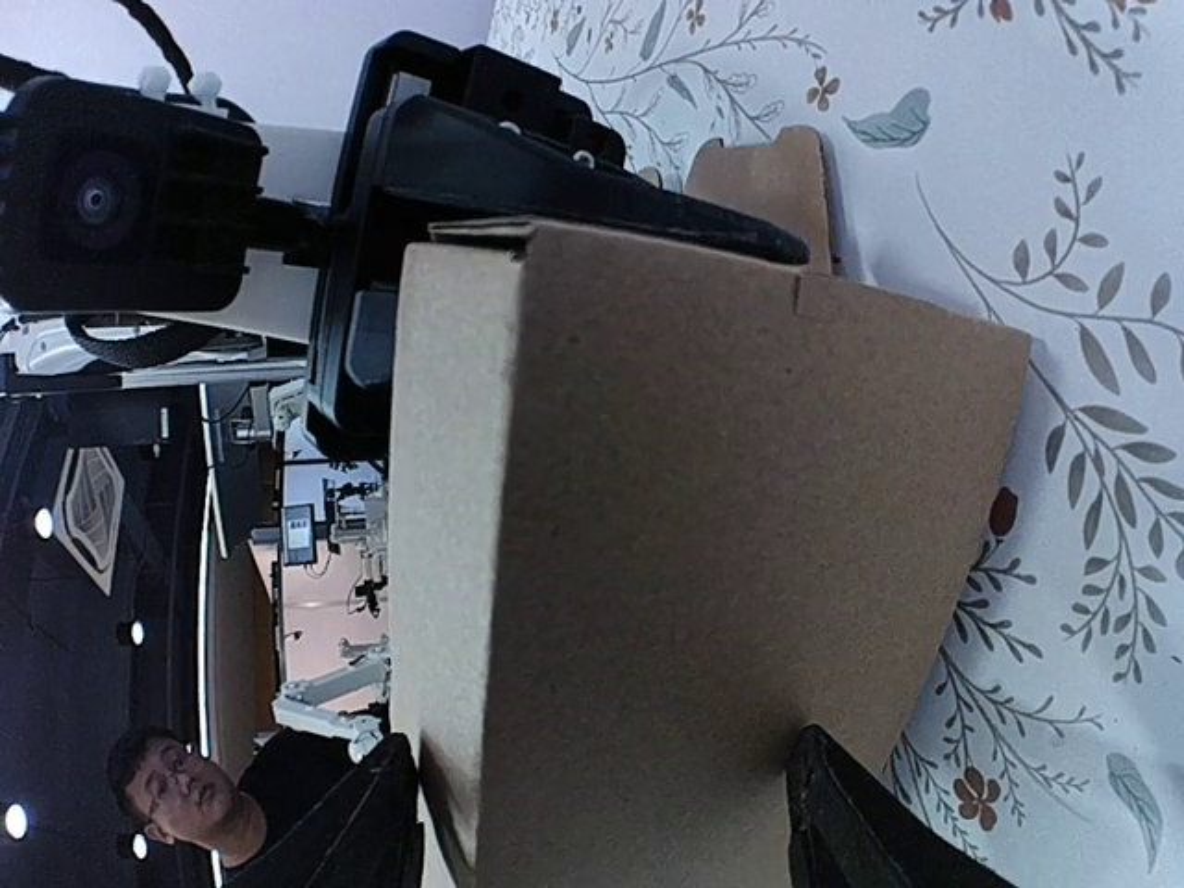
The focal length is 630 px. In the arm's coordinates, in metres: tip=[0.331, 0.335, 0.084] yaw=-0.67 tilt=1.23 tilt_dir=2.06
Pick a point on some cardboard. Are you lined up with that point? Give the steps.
Cardboard: at (696, 476)
Where the gripper would land if it went straight down: (925, 666)
Error right in the image ≈ 0.027 m (measured parallel to the ground, though from here the point appears left of the landing spot)
Error up in the image ≈ 0.050 m
Image right, in the arm's axes = (cos(yaw), sin(yaw)) = (cos(-0.67), sin(-0.67)) = (0.784, -0.621)
Image up, in the arm's axes = (-sin(yaw), cos(yaw)) = (0.621, 0.784)
Move = error right · image right + error up · image up = 0.027 · (0.784, -0.621) + 0.050 · (0.621, 0.784) = (0.052, 0.022) m
Target = tip + move = (0.331, 0.335) + (0.052, 0.022) = (0.383, 0.357) m
Distance to move = √(0.052² + 0.022²) = 0.056 m
Lined up (within 0.02 m)? 0.056 ≥ 0.02, so no
